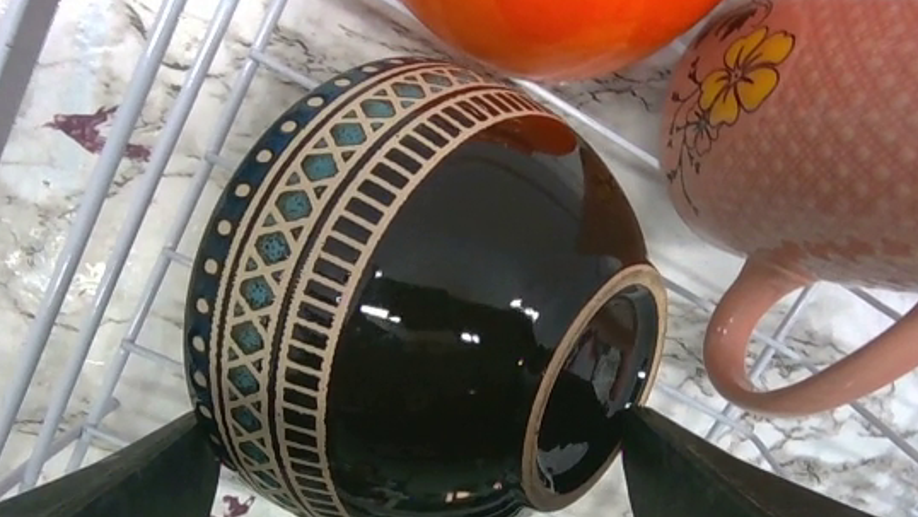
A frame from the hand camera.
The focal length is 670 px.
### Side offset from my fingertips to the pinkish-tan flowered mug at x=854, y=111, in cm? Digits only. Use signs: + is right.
+8.5

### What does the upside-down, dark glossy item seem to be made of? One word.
Ceramic

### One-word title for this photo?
Dishware

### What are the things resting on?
A white wire rack

